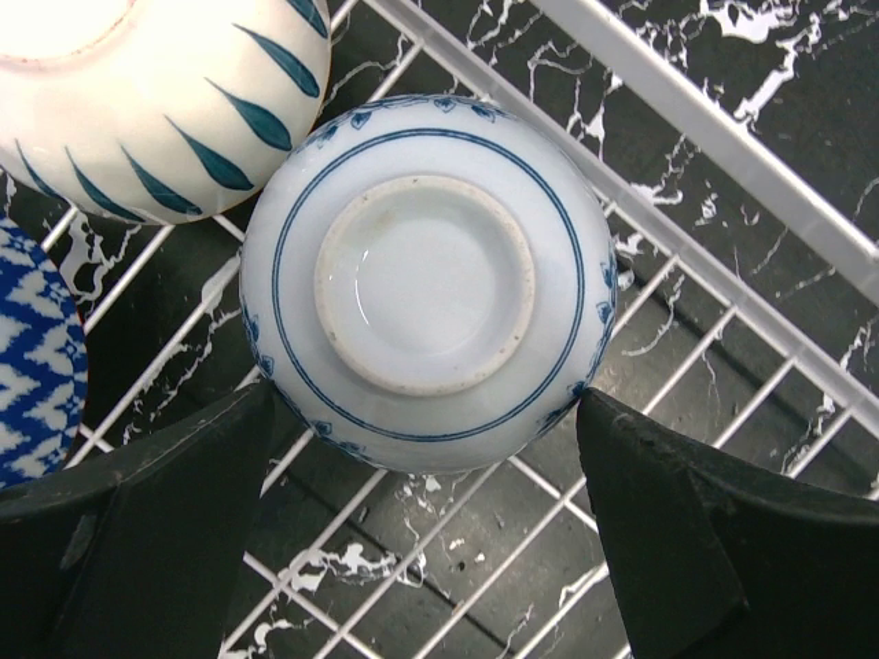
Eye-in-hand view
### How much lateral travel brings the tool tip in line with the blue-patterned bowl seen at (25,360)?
left by 11.4 centimetres

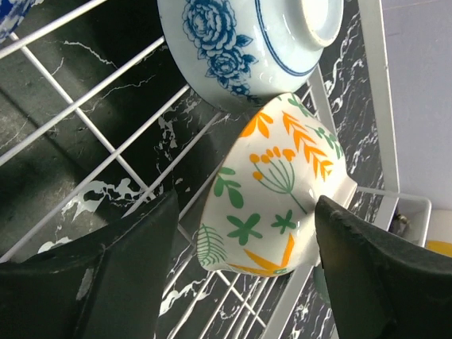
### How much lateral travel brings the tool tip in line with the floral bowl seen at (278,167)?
right by 1.6 centimetres

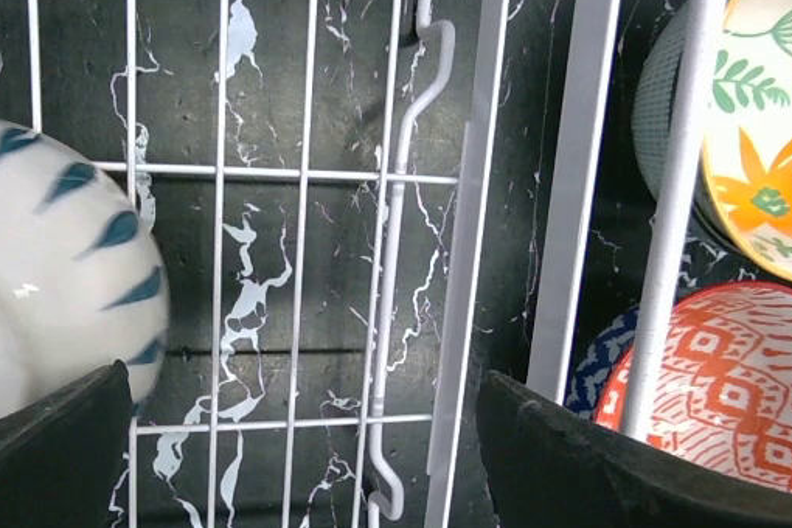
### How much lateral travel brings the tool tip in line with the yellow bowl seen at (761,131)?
right by 18.0 centimetres

